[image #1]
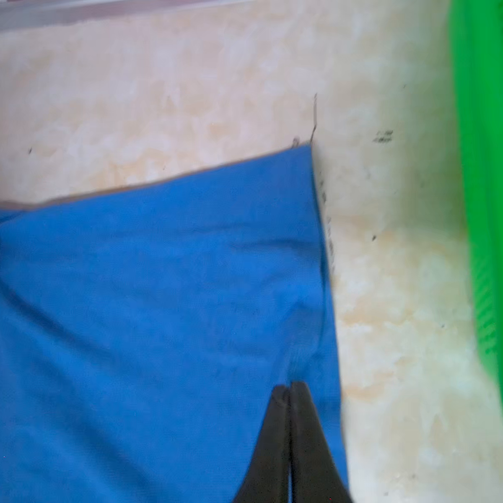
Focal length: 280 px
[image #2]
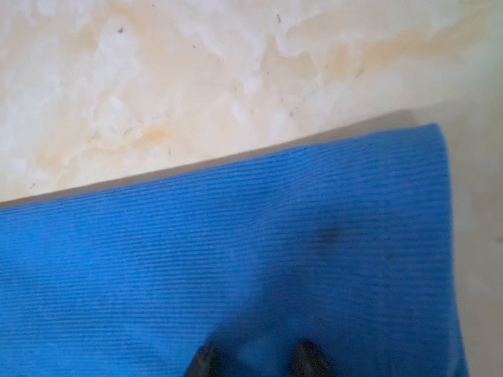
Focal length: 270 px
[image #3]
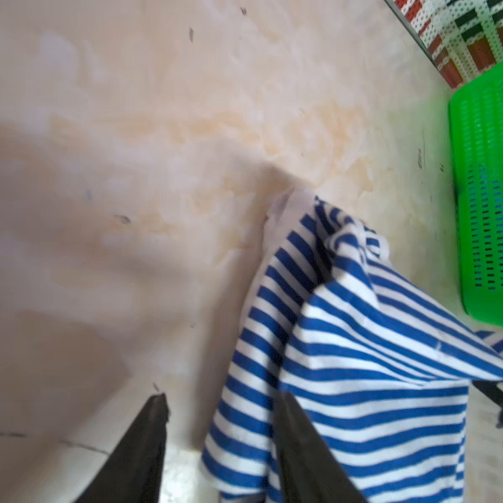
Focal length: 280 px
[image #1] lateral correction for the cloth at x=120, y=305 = left
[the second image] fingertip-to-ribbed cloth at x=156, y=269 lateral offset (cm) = left: 3.6
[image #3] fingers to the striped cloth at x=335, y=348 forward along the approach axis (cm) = 3.3
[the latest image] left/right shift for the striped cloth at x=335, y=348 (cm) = right: 5.3
